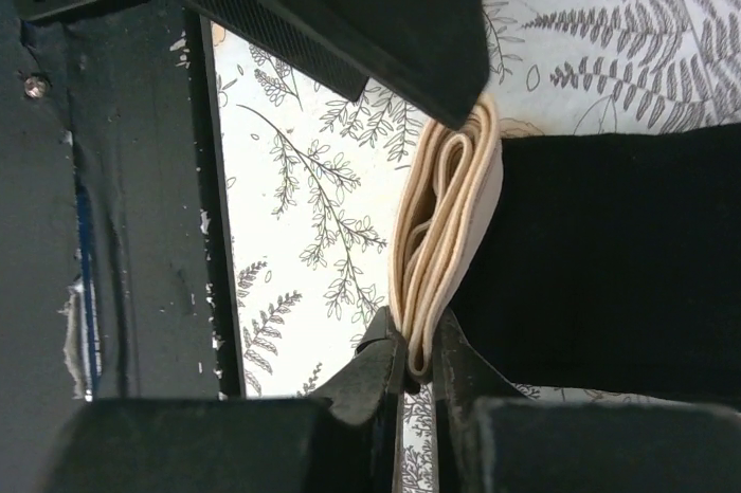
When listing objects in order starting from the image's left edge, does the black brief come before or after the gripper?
After

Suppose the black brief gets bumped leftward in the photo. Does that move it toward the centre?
Yes

